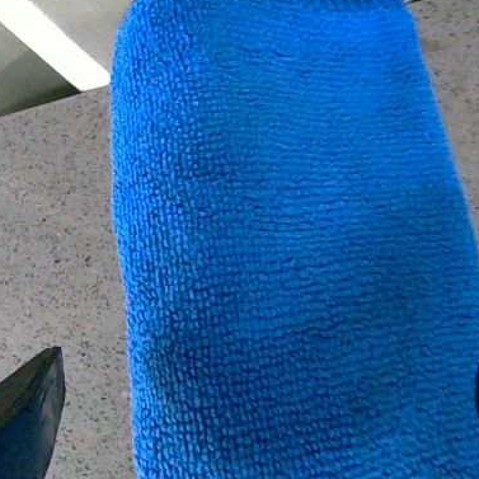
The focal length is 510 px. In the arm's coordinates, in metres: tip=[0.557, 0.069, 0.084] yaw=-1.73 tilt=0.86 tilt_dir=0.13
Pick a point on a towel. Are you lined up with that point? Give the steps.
Towel: pixel (295, 282)
Going straight down, the gripper lands at: (270, 373)
Offset right in the image ≈ 0.005 m
Offset up in the image ≈ 0.022 m
Image right, in the arm's axes = (cos(yaw), sin(yaw)) = (cos(-1.73), sin(-1.73)) = (-0.159, -0.987)
Image up, in the arm's axes = (-sin(yaw), cos(yaw)) = (0.987, -0.159)
Move = offset right × image right + offset up × image up = 0.005 × (-0.159, -0.987) + 0.022 × (0.987, -0.159) = (0.021, -0.008) m
Target = tip + move = (0.557, 0.069) + (0.021, -0.008) = (0.578, 0.061) m
Distance to move = √(0.021² + (-0.008)²) = 0.022 m
Lined up (within 0.02 m)? 0.022 ≥ 0.02, so no
